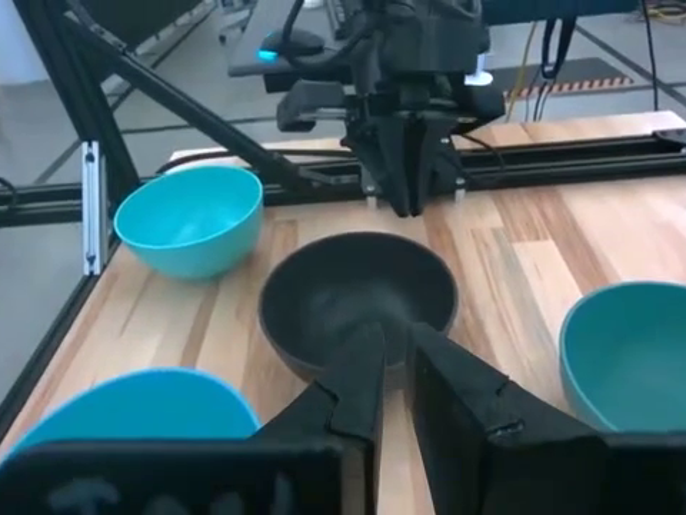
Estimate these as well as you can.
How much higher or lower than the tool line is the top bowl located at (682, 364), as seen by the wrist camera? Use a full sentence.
To line the gripper up with the top bowl located at (682, 364) in its own frame, it must move 13.6 cm down.

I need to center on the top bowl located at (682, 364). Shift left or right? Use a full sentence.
Compared with the jaws, the top bowl located at (682, 364) is off to the right.

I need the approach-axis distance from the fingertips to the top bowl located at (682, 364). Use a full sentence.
The remaining forward travel before the fingers are even with the top bowl located at (682, 364) is 19.5 cm.

